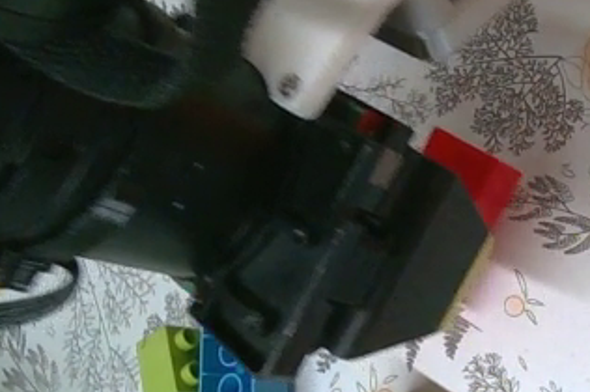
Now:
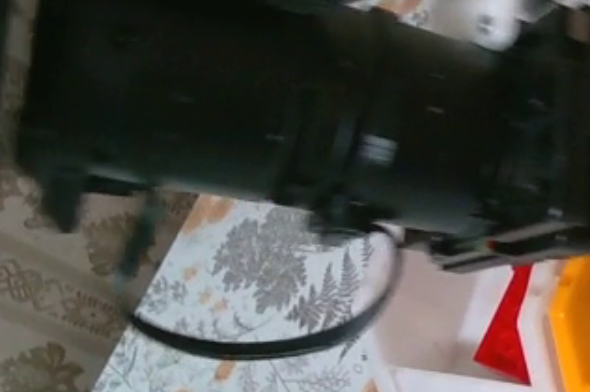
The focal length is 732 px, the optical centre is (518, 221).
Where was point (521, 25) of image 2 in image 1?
moved
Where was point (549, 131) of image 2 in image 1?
moved
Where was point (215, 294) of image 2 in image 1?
out of view
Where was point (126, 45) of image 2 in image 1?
moved
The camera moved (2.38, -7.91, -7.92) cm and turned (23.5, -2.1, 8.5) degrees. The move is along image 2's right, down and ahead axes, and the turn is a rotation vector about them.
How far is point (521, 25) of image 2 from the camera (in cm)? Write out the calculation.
Same point in image 1: it moved, so can't triangulate
Depth by eye: about 20.3 cm
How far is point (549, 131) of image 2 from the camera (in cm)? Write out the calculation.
Same point in image 1: it moved, so can't triangulate
Depth by eye: about 18.6 cm
